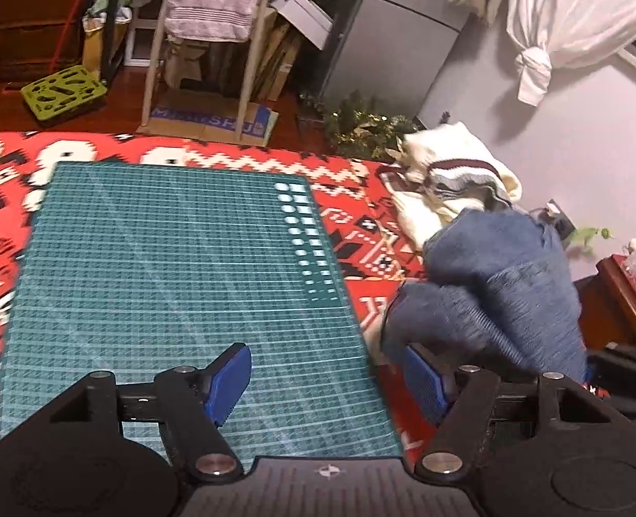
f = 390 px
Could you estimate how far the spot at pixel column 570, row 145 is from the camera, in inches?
Roughly 43.2 inches.
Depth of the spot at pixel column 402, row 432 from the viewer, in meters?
0.277 meters.
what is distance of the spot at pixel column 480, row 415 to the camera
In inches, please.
Roughly 3.0 inches from the viewpoint.
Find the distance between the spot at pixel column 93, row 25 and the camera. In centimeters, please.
The camera is 114.5 centimeters from the spot at pixel column 93, row 25.
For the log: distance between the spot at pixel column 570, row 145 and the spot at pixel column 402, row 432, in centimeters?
Close to 127.4 centimeters.
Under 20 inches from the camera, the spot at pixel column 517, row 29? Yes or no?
No.
